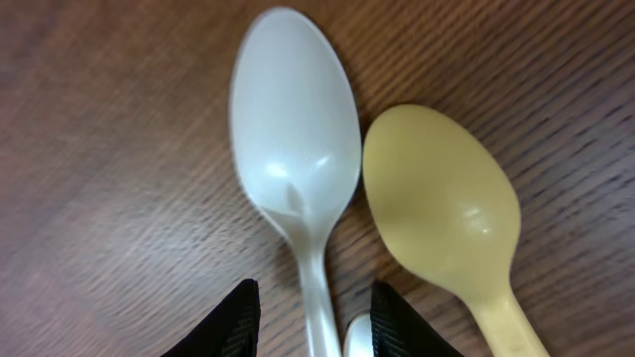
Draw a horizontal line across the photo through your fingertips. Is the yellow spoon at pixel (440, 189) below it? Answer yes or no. no
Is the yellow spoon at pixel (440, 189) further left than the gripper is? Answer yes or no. no
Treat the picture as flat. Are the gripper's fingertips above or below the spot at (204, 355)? above
